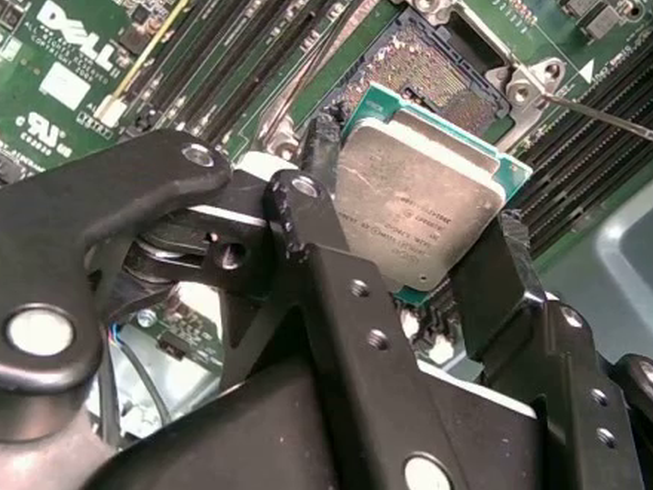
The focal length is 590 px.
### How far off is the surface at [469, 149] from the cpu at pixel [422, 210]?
1.8 cm

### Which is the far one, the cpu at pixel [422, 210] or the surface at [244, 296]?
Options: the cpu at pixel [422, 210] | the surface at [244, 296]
the cpu at pixel [422, 210]

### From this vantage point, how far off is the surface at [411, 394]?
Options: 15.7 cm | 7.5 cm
7.5 cm

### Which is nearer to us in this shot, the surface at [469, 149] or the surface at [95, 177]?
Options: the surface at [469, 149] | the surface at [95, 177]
the surface at [95, 177]

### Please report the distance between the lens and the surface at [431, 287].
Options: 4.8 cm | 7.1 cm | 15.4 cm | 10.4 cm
15.4 cm

